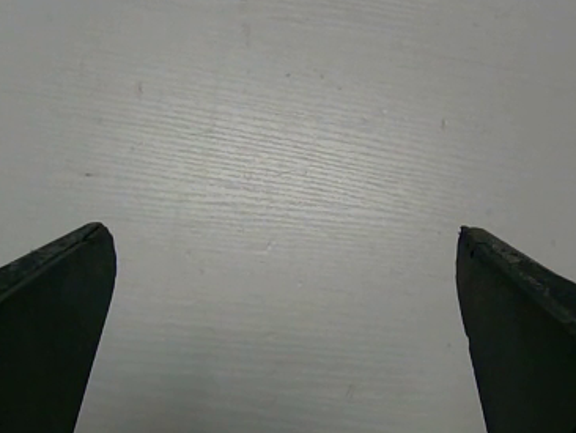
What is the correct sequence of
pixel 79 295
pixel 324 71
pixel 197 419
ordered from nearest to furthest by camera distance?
pixel 79 295 < pixel 197 419 < pixel 324 71

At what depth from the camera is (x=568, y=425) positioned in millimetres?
87

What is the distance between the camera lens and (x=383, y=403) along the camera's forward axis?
32.3cm

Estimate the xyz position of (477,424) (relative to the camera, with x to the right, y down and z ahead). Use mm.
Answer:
(99, 108, 327)

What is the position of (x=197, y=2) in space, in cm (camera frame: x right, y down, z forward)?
(-4.9, -11.7, 33.0)

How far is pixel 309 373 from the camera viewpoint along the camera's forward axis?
1.049ft

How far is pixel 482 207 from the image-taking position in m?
0.34

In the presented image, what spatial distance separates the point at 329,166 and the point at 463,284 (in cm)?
19.2

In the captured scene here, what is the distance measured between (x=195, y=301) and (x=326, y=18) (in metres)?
0.17

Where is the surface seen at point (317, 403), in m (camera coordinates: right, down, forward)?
(0.015, 0.094, 0.319)

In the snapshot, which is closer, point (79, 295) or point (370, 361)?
point (79, 295)

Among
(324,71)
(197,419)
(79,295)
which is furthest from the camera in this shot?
(324,71)

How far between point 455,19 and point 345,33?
6.6 cm

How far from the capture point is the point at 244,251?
0.32 metres

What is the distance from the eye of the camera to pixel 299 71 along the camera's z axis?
0.33 m

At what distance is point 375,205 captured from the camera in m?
0.33

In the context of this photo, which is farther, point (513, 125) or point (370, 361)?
point (513, 125)

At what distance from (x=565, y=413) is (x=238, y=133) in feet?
0.84

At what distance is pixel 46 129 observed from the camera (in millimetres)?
315

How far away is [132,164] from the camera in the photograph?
12.54 inches
